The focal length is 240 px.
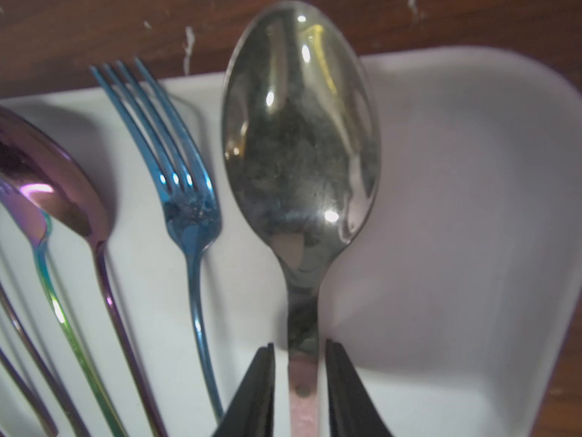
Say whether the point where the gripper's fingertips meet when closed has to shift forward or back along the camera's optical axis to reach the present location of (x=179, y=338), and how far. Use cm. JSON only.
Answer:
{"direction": "forward", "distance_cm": 2.0}

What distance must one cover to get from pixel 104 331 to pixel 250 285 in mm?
94

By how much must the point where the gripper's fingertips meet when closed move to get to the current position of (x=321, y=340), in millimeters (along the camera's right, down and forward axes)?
(12, -7, 1)

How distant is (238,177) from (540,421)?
0.135 meters

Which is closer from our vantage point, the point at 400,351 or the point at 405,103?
the point at 405,103

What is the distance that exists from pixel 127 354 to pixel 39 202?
7.9 centimetres

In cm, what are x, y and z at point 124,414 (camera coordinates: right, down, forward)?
(-10.1, 11.1, 14.7)

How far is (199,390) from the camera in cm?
12.4

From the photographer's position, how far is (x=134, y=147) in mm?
87

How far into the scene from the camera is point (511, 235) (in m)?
0.071

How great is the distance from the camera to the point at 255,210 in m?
0.076

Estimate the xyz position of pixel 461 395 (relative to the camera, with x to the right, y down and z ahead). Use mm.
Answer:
(63, 61, 91)

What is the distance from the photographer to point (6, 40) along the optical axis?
92 mm

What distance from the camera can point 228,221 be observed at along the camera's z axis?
89 millimetres

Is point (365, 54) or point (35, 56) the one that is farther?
point (35, 56)

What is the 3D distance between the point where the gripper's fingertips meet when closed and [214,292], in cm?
3.9

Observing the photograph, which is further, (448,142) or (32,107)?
(32,107)

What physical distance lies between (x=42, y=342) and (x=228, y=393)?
122 millimetres

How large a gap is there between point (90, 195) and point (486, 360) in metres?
0.152

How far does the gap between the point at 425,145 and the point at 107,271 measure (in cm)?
13.6

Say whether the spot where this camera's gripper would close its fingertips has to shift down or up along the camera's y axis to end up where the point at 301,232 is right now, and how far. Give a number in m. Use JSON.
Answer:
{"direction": "up", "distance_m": 0.047}

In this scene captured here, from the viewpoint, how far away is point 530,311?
73 millimetres

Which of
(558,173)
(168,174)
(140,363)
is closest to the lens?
(558,173)

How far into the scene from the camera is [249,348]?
0.348 feet

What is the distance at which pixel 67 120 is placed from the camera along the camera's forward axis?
9.1cm

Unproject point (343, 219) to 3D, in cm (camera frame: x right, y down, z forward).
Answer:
(1.6, 0.0, 7.2)

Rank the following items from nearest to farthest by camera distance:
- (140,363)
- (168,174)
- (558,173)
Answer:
(558,173) → (168,174) → (140,363)
